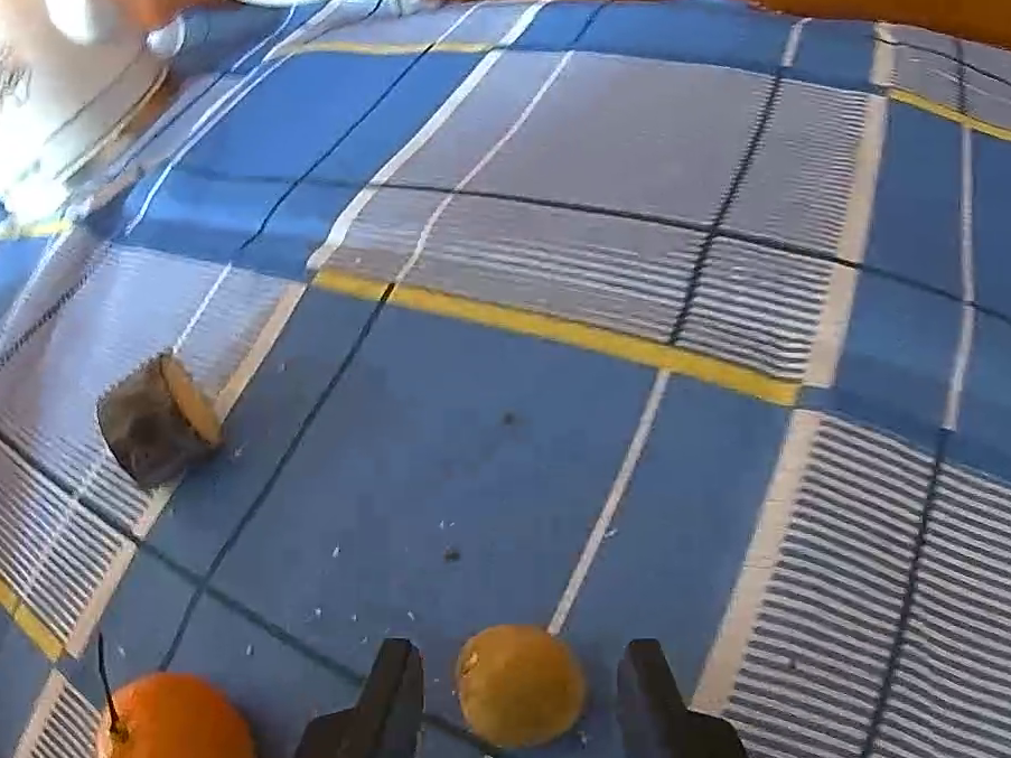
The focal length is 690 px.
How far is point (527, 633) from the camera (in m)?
0.139
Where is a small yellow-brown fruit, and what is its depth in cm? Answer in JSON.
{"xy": [523, 690], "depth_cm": 13.2}
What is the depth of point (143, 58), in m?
0.339
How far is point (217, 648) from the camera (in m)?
0.171
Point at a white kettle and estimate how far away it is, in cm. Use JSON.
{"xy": [31, 68], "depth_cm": 27.1}
